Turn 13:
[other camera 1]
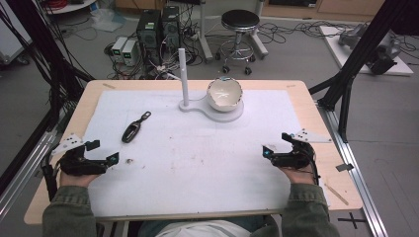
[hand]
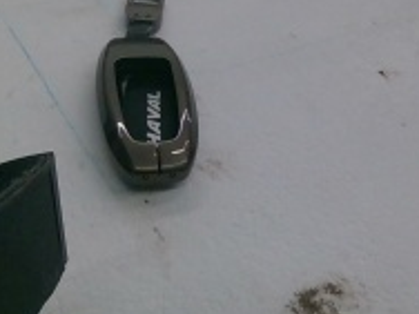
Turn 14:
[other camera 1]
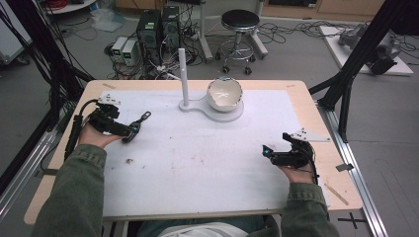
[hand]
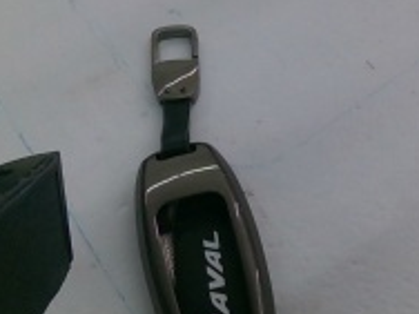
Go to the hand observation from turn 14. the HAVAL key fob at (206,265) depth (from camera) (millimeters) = 163
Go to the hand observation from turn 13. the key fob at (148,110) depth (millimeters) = 199
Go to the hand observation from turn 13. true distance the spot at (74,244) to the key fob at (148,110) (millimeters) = 61
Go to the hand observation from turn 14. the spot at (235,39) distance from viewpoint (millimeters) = 226
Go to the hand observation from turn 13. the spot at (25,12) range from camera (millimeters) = 268
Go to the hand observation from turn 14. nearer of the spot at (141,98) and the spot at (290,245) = spot at (290,245)
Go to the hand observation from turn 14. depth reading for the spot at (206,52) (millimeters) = 223
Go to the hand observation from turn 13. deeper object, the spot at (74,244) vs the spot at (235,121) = spot at (235,121)
